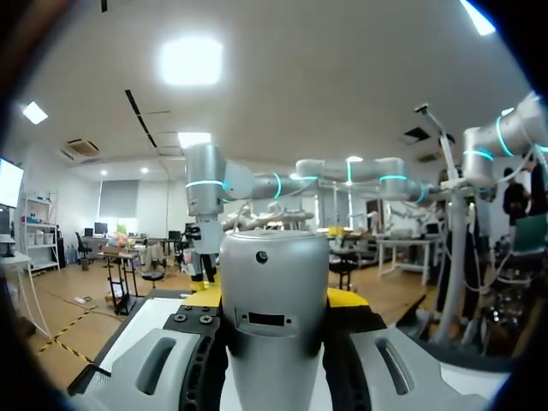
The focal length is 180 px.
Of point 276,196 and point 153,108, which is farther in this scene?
point 153,108

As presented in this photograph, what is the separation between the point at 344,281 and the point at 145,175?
5349 millimetres

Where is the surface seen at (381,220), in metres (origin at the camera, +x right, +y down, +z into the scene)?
(3.240, 0.272, 5.050)

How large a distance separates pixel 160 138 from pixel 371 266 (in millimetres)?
5213

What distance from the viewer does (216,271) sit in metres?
0.489

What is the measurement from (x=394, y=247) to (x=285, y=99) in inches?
137.37

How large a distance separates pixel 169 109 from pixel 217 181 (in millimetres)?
2381

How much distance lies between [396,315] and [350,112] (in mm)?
2734

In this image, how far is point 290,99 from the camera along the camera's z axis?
2.040 m

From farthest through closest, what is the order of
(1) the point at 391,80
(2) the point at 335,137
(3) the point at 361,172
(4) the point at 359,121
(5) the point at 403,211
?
1. (5) the point at 403,211
2. (2) the point at 335,137
3. (4) the point at 359,121
4. (1) the point at 391,80
5. (3) the point at 361,172

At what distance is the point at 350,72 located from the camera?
1.432 m

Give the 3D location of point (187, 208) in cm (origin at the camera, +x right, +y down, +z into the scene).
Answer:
(-22.5, -0.8, 41.3)

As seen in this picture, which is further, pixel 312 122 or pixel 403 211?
pixel 403 211

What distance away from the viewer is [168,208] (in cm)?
427.4

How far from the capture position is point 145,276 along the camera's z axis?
70.75 inches

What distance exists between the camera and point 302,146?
137.37 inches

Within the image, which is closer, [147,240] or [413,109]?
[413,109]

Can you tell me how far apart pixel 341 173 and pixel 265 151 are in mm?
3191

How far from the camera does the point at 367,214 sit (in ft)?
16.494

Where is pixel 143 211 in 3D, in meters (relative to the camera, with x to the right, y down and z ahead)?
(-3.667, 0.002, 3.947)

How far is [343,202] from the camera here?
5.015 metres

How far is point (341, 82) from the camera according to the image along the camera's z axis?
5.350 feet

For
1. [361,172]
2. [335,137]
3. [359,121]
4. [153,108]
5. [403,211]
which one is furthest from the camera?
[403,211]
